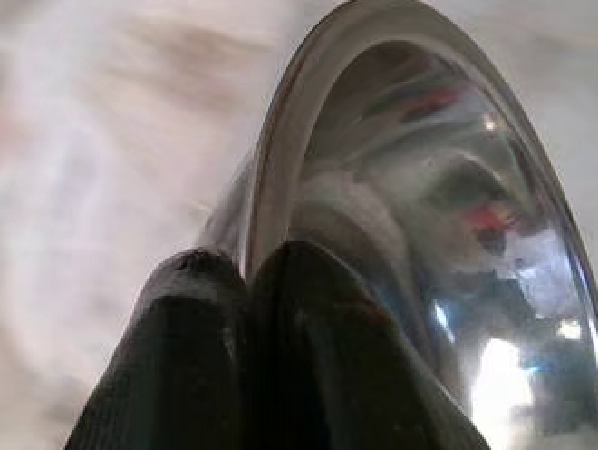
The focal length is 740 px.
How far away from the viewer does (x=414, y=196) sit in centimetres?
19.7

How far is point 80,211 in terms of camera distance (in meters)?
1.06

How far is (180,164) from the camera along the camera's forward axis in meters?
0.99

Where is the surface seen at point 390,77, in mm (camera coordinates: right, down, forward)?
(19, -32, 164)

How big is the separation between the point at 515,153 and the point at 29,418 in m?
0.91

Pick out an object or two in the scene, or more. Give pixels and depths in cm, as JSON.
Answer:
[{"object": "steel dish", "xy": [461, 338], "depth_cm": 21.2}]

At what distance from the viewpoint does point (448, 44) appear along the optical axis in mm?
172

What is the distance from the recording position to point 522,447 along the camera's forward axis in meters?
0.21

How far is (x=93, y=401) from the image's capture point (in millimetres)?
65

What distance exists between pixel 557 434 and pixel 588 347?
25mm

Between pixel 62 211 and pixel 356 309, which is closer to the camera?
pixel 356 309

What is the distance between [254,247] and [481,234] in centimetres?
13.0

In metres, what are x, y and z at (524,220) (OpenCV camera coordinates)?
(0.061, -0.001, 0.210)

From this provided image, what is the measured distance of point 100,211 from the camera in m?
1.04

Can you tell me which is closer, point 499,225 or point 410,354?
point 410,354

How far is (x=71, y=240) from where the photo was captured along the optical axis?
1046 millimetres

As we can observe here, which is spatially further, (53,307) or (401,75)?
(53,307)

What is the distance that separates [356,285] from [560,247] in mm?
145
